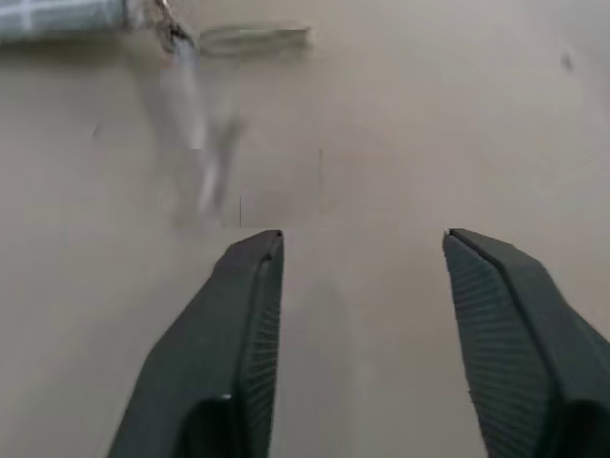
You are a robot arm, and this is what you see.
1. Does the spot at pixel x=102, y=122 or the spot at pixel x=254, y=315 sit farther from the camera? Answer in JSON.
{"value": "spot at pixel x=102, y=122"}
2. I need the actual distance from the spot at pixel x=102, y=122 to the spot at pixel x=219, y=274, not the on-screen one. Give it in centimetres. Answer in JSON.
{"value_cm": 8.1}
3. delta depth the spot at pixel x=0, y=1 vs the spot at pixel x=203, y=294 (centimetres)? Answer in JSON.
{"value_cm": 6.1}
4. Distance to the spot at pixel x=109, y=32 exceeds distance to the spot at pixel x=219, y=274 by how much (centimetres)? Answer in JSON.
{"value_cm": 6.3}
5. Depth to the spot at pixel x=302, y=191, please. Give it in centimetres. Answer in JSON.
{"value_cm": 13.1}
